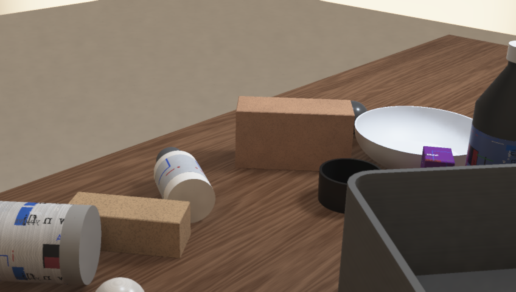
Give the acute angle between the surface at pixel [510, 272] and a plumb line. Roughly 90°
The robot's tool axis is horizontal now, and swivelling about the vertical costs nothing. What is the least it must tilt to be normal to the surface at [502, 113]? Roughly 30°
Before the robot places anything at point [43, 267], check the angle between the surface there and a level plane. Roughly 86°
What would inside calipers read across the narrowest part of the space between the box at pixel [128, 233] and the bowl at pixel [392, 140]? Roughly 23 centimeters
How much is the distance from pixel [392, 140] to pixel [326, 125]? Roughly 13 centimeters
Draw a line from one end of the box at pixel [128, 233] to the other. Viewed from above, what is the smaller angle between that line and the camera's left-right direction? Roughly 8°
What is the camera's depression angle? Roughly 23°
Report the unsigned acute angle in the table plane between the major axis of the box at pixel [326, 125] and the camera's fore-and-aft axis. Roughly 89°
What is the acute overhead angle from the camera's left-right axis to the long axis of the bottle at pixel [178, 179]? Roughly 71°
